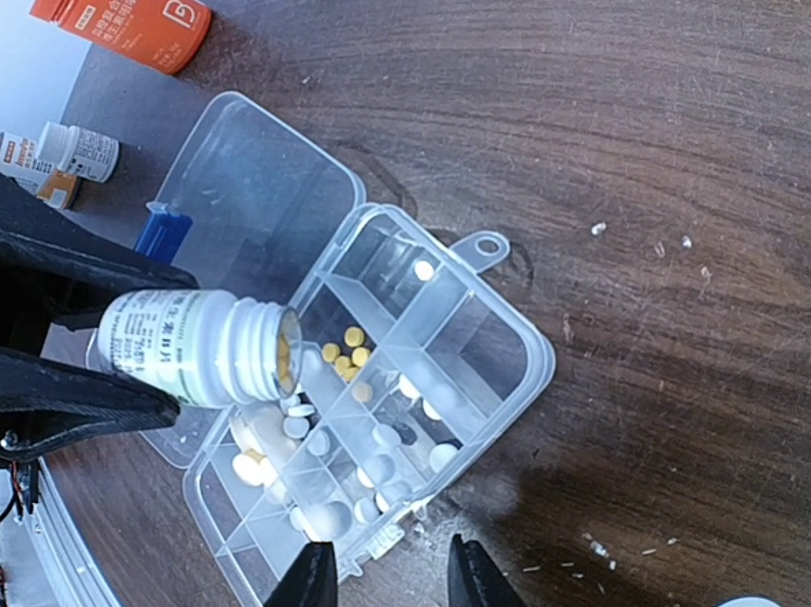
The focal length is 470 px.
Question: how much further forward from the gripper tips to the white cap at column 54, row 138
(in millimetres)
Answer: 210 mm

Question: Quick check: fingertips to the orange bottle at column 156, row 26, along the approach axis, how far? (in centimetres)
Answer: 19.5 cm

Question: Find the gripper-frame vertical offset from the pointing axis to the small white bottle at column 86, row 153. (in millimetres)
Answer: Up: 83 mm

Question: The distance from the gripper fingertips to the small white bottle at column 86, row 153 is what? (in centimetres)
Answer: 32.1 cm

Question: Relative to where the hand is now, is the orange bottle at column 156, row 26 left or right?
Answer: Left

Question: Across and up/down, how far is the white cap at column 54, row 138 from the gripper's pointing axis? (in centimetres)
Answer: Left: 22.8 cm; up: 9.8 cm

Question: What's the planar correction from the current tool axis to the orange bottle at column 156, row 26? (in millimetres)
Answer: Left: 133 mm; up: 154 mm

